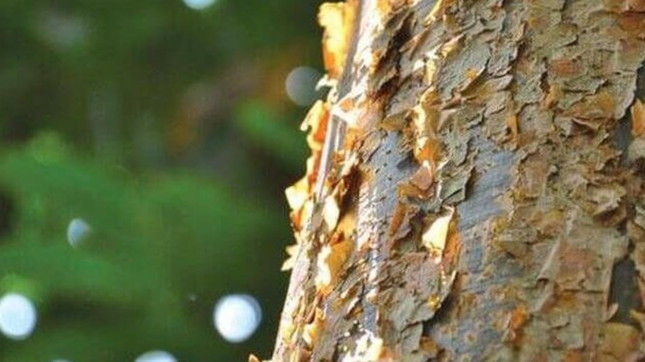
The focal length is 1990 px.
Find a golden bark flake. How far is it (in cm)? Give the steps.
Position in the image: (336, 34)
Edge pixels: (333, 77), (339, 2)
Apparent size = √((339 - 333)² + (77 - 2)²) = 75 px
Actual size ≈ 4.8 cm
Distance from the camera = focal length · actual size / apparent size = 1990 · 4.8 / 75 = 127.4 cm
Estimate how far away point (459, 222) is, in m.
1.025
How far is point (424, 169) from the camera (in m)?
1.057
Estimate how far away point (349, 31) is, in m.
1.240
